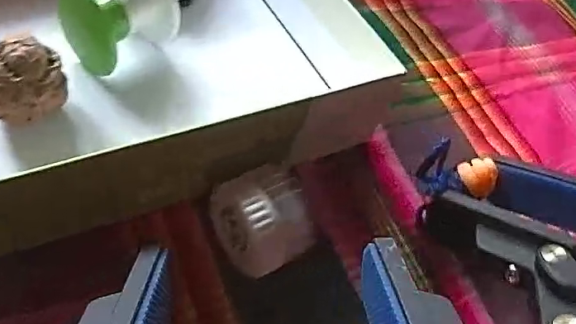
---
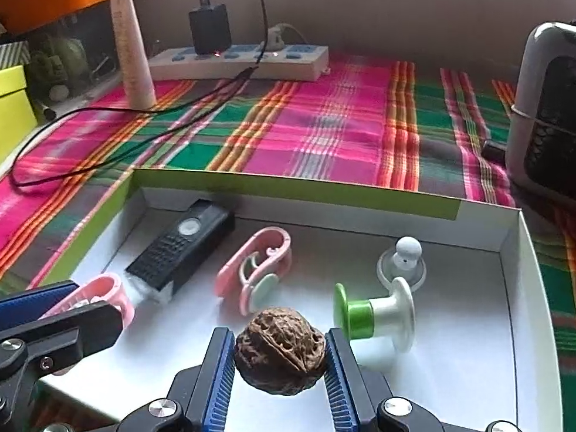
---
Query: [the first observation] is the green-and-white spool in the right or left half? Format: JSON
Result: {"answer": "left"}
